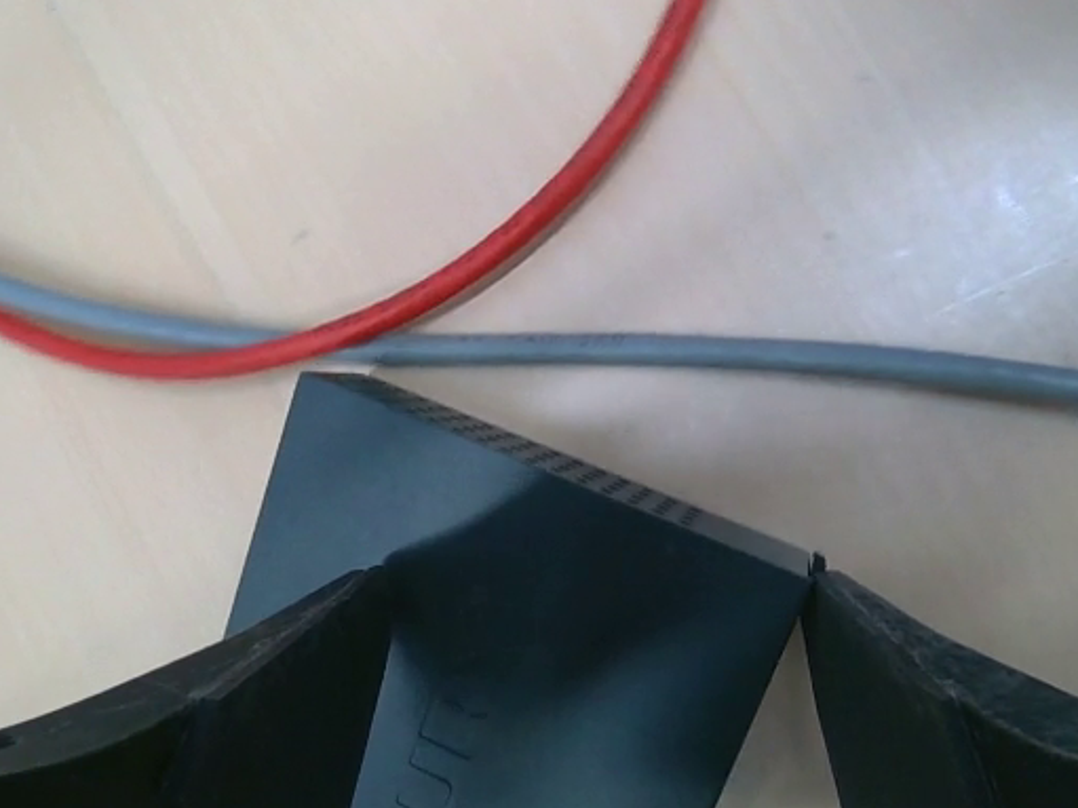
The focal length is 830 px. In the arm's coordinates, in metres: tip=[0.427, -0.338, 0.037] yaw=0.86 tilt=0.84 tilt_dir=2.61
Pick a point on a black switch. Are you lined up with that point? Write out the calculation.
Black switch: pixel (539, 674)
Going straight down, the gripper lands at: (596, 584)
Gap right in the image ≈ -0.009 m
Gap up in the image ≈ -0.014 m
Image right, in the arm's axes = (cos(yaw), sin(yaw)) = (cos(0.86), sin(0.86)) = (0.652, 0.758)
Image up, in the arm's axes = (-sin(yaw), cos(yaw)) = (-0.758, 0.652)
Move = gap right × image right + gap up × image up = -0.009 × (0.652, 0.758) + (-0.014) × (-0.758, 0.652) = (0.005, -0.016) m
Goal = tip + move = (0.427, -0.338) + (0.005, -0.016) = (0.432, -0.354) m
Length of the move = √(0.005² + (-0.016)²) = 0.017 m
Lined up (within 0.02 m)? 0.017 < 0.02, so yes
